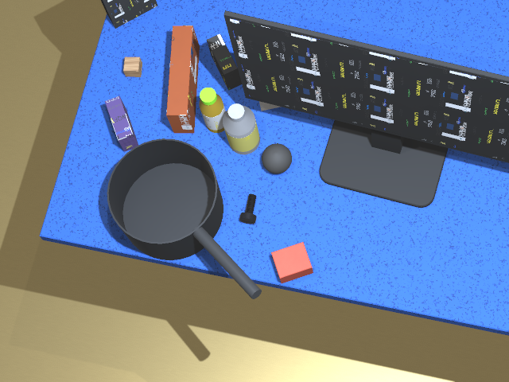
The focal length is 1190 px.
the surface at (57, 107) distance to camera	11.0 ft
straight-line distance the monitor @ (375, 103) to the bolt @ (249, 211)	1.1 ft
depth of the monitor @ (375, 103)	6.6 ft
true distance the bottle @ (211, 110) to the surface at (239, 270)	1.1 ft
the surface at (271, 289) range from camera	10.2 ft
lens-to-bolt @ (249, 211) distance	7.2 ft
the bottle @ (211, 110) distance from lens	7.2 ft
